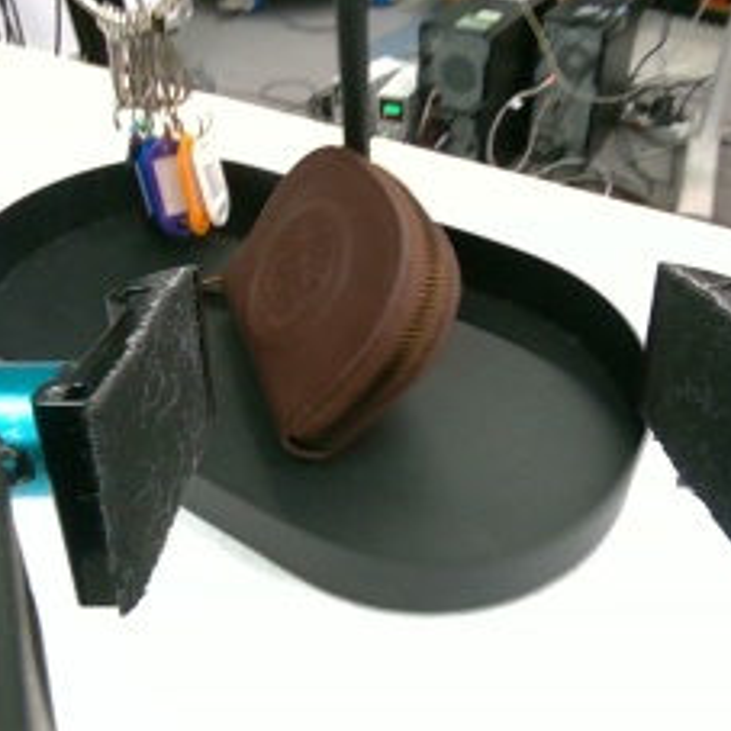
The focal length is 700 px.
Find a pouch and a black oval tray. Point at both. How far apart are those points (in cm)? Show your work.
Pouch: at (342, 268), depth ≈ 23.0 cm
Black oval tray: at (468, 503), depth ≈ 23.0 cm
Difference in the image plane ≈ 8.7 cm
Depth difference = 23.0 - 23.0 = 0.0 cm
Straight-line distance = √(difference in the image plane² + depth difference²) = √(8.7² + 0.0²) = 8.7 cm
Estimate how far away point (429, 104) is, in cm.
157.4
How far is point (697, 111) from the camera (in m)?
1.75
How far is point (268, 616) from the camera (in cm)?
20.5
